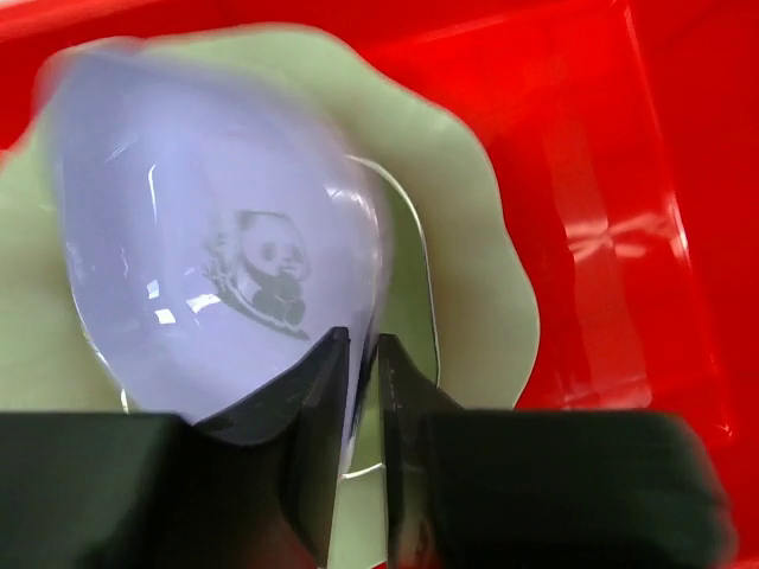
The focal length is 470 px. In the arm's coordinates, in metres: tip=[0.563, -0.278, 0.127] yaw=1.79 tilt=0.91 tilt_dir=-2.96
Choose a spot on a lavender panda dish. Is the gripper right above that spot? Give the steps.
Lavender panda dish: pixel (225, 231)
Where the gripper would land: (360, 340)
Gap right in the picture: about -0.051 m
Gap up in the picture: about 0.038 m
Picture right, in the arm's axes = (cos(yaw), sin(yaw)) = (cos(1.79), sin(1.79)) = (-0.217, 0.976)
Picture up, in the arm's axes = (-sin(yaw), cos(yaw)) = (-0.976, -0.217)
Move = gap right * picture right + gap up * picture up = -0.051 * (-0.217, 0.976) + 0.038 * (-0.976, -0.217) = (-0.026, -0.058) m
Goal = tip + move = (0.563, -0.278) + (-0.026, -0.058) = (0.537, -0.336) m
Distance to move = sqrt((-0.026)^2 + (-0.058)^2) = 0.064 m
Lined up (within 0.02 m)? 0.064 >= 0.02, so no
